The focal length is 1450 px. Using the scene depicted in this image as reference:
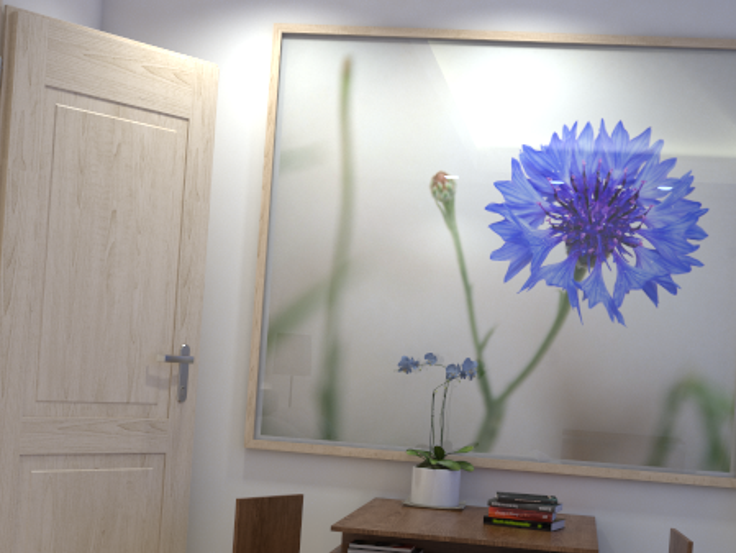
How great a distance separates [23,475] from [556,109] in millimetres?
2105

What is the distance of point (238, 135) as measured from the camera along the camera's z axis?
16.6 feet

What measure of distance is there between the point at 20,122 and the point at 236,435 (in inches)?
53.3

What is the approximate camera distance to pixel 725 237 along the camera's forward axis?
15.7ft

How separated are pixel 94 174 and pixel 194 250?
49cm

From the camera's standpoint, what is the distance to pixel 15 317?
4.28 meters

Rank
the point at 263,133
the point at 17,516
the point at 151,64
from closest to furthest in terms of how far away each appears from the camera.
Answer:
the point at 17,516
the point at 151,64
the point at 263,133

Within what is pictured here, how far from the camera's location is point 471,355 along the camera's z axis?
489 cm

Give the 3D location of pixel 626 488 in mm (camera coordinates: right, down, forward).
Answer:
(860, 703, 4799)

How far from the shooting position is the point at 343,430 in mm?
4936

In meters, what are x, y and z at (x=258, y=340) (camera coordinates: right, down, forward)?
(-0.38, 0.22, 4.98)

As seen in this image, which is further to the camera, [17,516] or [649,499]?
[649,499]

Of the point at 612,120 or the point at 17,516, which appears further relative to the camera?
the point at 612,120

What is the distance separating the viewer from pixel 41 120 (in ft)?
14.3

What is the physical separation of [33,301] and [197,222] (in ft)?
2.38

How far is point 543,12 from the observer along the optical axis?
4939 mm

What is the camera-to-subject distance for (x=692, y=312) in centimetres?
479

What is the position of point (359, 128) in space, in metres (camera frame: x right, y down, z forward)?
(-0.03, -0.50, 4.99)

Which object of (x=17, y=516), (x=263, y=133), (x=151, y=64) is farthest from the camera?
(x=263, y=133)

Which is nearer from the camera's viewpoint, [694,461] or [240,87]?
[694,461]

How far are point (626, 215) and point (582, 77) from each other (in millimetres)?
483

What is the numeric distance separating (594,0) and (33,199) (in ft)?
6.46

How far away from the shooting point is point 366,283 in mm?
4957
